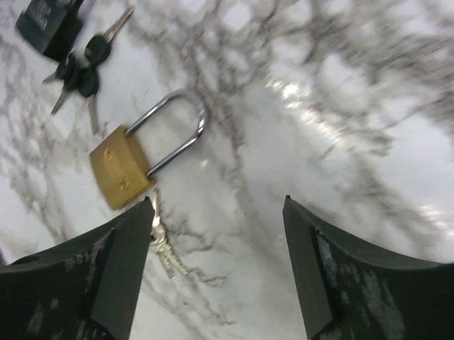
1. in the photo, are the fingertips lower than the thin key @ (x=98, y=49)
Yes.
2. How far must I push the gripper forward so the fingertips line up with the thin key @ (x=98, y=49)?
About 16.2 cm.
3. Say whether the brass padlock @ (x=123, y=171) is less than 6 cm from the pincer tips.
No.
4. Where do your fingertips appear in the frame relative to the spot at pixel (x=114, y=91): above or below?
Below.
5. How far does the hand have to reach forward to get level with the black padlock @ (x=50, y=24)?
About 18.0 cm.
